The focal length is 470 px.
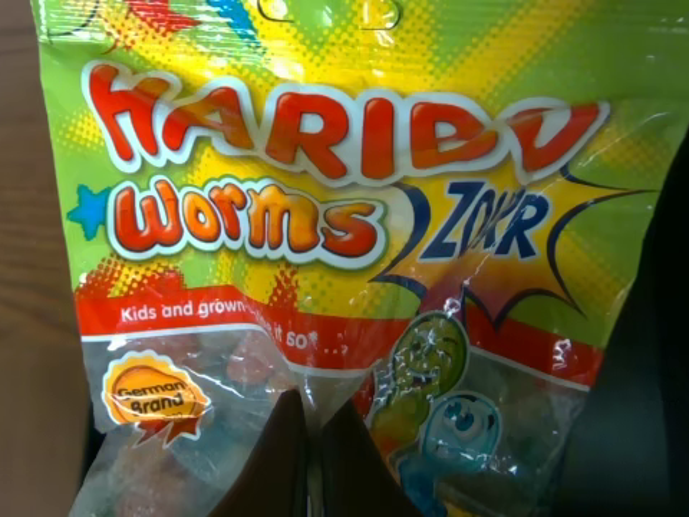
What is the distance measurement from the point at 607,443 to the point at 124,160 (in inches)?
7.48

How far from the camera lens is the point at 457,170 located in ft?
0.300

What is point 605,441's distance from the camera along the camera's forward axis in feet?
0.593

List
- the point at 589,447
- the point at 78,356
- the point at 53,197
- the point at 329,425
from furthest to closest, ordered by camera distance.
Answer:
1. the point at 53,197
2. the point at 78,356
3. the point at 589,447
4. the point at 329,425

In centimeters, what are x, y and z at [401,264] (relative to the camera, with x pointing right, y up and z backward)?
(1.1, -0.1, -9.1)

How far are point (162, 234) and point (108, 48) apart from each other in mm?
40

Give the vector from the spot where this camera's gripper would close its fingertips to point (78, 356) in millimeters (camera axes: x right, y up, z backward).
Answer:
(-141, -21, -154)

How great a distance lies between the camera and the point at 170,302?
9.3cm

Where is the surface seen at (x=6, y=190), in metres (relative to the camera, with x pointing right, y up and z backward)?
(-0.222, 0.045, -0.286)

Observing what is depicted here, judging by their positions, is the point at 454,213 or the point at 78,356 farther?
the point at 78,356

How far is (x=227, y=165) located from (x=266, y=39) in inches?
1.03

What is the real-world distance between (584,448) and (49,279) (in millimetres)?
285

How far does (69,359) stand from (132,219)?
0.669 feet

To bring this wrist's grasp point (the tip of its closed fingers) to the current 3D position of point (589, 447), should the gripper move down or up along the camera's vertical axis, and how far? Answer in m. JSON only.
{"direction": "down", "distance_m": 0.037}

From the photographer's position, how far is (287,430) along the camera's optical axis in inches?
2.90

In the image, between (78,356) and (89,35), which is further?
(78,356)

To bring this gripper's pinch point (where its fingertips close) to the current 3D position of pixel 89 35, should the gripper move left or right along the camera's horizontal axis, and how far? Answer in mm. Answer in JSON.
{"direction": "left", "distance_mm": 44}

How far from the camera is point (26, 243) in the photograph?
273 millimetres

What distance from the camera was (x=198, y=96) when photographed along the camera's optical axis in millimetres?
91

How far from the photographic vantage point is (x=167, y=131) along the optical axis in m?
0.091

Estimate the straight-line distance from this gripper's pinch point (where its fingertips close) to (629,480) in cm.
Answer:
14.6

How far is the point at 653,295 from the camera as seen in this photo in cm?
18.4

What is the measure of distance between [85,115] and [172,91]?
0.061 ft

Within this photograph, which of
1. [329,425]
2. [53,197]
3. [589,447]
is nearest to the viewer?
[329,425]

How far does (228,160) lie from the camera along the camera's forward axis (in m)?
0.091

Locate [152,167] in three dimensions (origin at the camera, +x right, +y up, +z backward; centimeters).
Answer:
(-3.9, 1.8, -9.1)

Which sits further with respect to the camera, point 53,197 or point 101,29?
point 53,197
